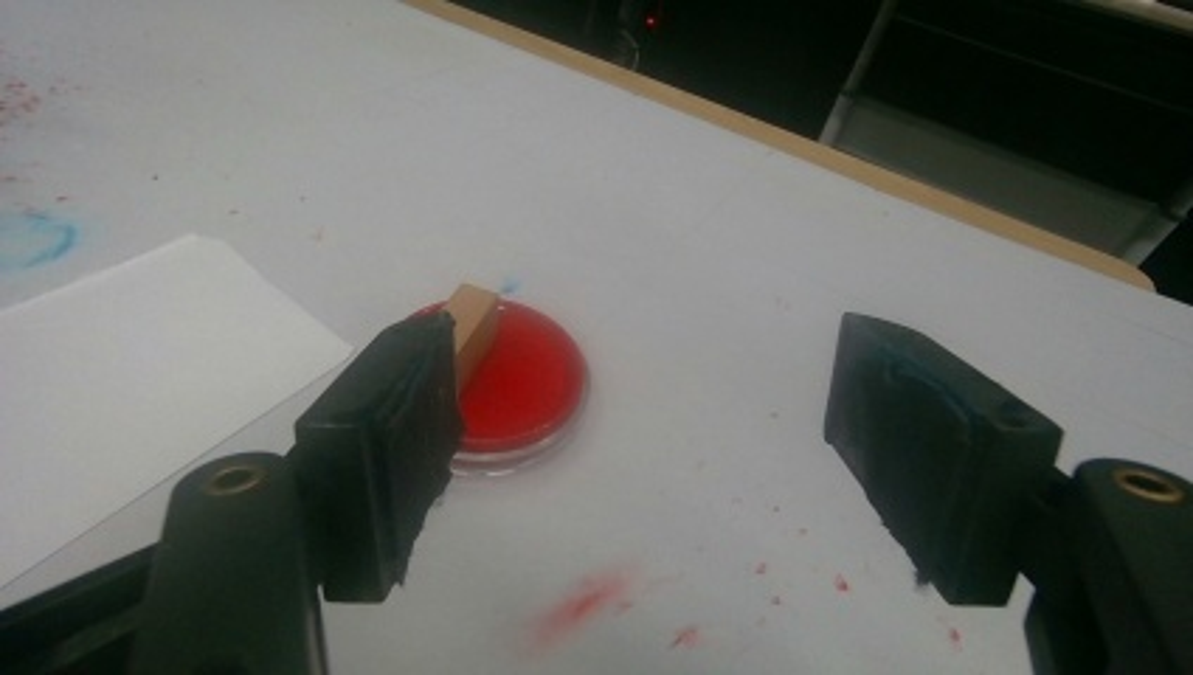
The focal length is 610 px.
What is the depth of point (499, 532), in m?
0.19
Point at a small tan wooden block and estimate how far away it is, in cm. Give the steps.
Position in the image: (471, 305)
Edge pixels: (471, 285), (471, 375)
Size in pixels = 375 - 285 = 90 px
True size ≈ 3.2 cm
Depth = focal length * true size / size in pixels = 610 * 3.2 / 90 = 21.7 cm
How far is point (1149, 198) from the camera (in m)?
1.41
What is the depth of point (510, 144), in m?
0.39
